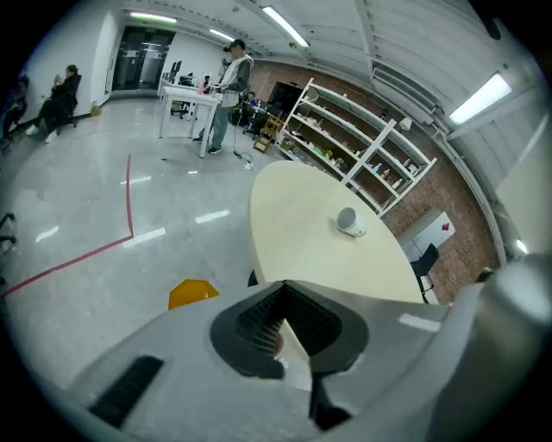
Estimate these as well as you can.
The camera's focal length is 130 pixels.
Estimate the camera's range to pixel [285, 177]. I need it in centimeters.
The z-distance from the camera to pixel [285, 177] is 43.6 centimeters.
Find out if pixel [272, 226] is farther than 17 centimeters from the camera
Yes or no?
yes
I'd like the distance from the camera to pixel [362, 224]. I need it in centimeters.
The depth of pixel [362, 224] is 34.6 centimeters.
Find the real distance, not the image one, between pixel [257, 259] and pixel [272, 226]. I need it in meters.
As the crow flies, pixel [257, 259] to pixel [272, 226] is 0.079 meters.
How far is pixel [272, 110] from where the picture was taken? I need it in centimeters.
Relative to the camera, pixel [272, 110] sits at a depth of 303.6 centimeters.
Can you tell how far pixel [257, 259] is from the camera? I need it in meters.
From the viewpoint of this photo, pixel [257, 259] is 0.190 meters away.
